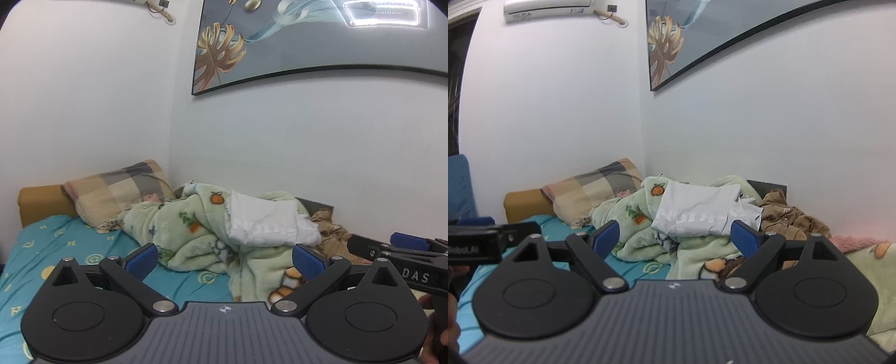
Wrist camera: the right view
[request] How far back is the white folded shirt @ <699, 212> relative to point <630, 311>, as seen by the camera? Use centimeters.
[reply] 46.9
[request] I want to know how far the crumpled tan garment @ <789, 221> is from the camera. Use centimeters.
[reply] 49.6
[request] Give me the range from the camera to the bunched-up light green fleece blanket @ <638, 238>. Use centimeters.
[reply] 67.8
[request] What's the range from the camera to point <529, 207>? Use centimeters.
[reply] 112.9
